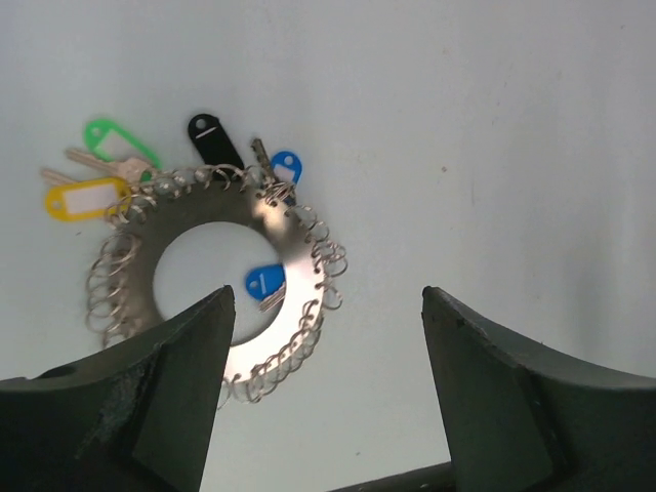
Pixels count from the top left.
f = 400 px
Input: Suppose the yellow-tagged key near <83, 200> and a cup placed at the exact middle of the image trade positions. Which way does the yellow-tagged key near <83, 200> travel, left or right?
Output: right
Input: To separate the blue tag near <262, 281> from the yellow-tagged key near <83, 200> by inserting the gripper between them, on which side of the yellow-tagged key near <83, 200> does it enter in the image, right or left?
Output: right
Input: Does a band rising from the image's bottom edge touch the blue tag near <262, 281> before it touches the yellow-tagged key near <83, 200>?
Output: yes
Input: From the camera's view, the space between the blue tag near <262, 281> and the green-tagged key near <110, 142> lies on which side of the blue tag near <262, 281>, left or right?
Output: left
